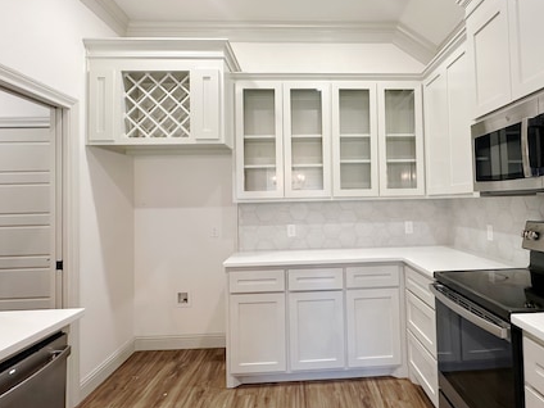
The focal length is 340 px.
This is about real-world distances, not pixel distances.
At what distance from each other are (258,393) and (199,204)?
165 centimetres

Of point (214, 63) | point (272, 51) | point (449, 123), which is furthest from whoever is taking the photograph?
point (272, 51)

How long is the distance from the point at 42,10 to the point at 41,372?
81.8 inches

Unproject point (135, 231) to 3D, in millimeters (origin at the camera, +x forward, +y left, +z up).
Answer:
(3378, 1218, -241)

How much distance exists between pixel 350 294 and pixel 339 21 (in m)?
2.39

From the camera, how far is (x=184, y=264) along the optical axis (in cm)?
333

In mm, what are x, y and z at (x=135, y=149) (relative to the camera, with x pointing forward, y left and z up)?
(3090, 1131, 476)

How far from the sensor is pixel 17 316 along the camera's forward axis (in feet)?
5.07

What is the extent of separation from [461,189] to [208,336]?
2.55 metres

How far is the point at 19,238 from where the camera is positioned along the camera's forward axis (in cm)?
314

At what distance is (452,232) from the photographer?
293cm

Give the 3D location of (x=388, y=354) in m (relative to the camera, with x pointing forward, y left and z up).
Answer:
(2.52, -0.89, -1.13)

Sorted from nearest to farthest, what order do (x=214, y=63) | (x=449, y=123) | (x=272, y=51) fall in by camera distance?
1. (x=449, y=123)
2. (x=214, y=63)
3. (x=272, y=51)

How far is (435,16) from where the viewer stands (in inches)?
98.0

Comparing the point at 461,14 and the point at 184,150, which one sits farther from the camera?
the point at 184,150

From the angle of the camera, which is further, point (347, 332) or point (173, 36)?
point (173, 36)

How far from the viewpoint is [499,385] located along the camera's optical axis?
4.04 ft

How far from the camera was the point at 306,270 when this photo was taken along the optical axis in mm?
2553

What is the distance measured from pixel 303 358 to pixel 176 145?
1892 millimetres

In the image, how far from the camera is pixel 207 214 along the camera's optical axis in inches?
130

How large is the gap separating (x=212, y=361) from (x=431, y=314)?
193 cm

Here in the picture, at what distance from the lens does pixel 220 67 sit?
8.71 feet

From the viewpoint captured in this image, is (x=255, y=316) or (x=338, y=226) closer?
(x=255, y=316)
